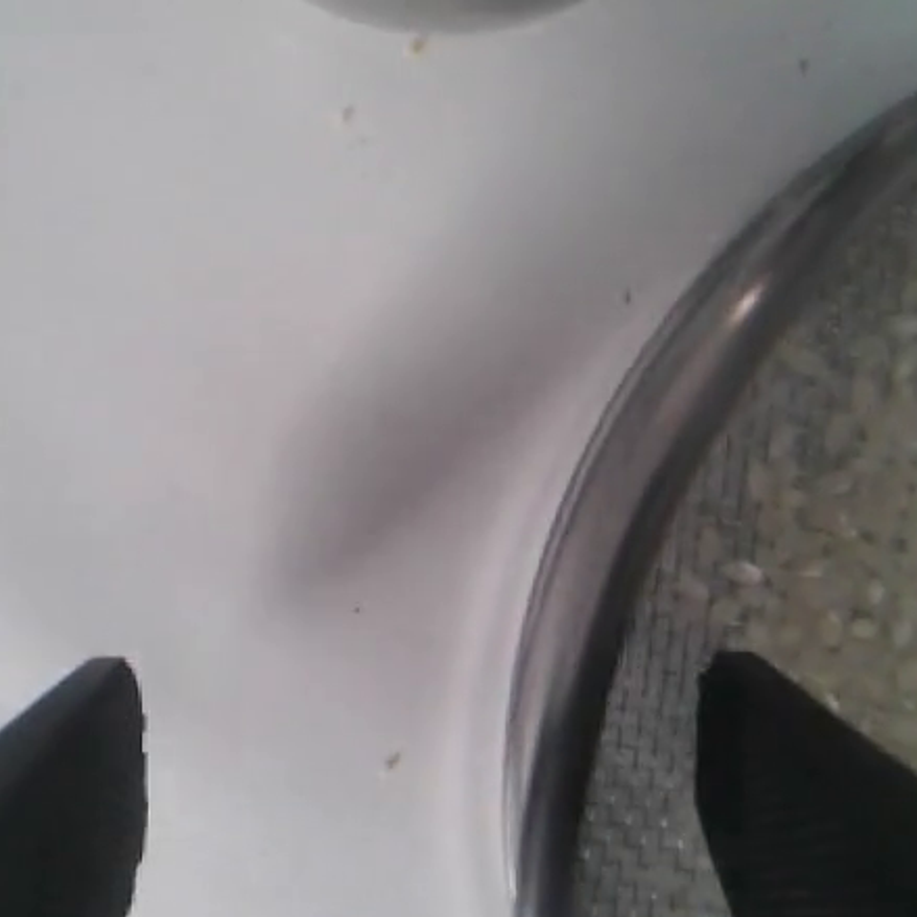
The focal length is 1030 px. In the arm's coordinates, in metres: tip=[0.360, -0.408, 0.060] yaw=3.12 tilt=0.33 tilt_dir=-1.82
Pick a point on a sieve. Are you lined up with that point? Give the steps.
Sieve: pixel (824, 481)
Going straight down, the gripper lands at: (406, 678)
Gap right in the image ≈ 0.052 m
Gap up in the image ≈ 0.028 m
Image right, in the arm's axes = (cos(yaw), sin(yaw)) = (cos(3.12), sin(3.12)) = (-1.000, 0.022)
Image up, in the arm's axes = (-sin(yaw), cos(yaw)) = (-0.022, -1.000)
Move = gap right × image right + gap up × image up = 0.052 × (-1.000, 0.022) + 0.028 × (-0.022, -1.000) = (-0.053, -0.027) m
New position = tip + move = (0.360, -0.408) + (-0.053, -0.027) = (0.307, -0.435) m
Distance to move = √((-0.053)² + (-0.027)²) = 0.059 m
Lined up (within 0.02 m)? 0.059 ≥ 0.02, so no
